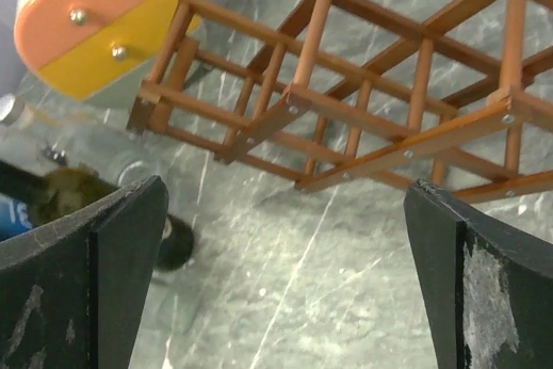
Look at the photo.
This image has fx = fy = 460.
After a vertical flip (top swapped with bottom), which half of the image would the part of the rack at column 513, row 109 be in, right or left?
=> right
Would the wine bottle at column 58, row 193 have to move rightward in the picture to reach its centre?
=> yes
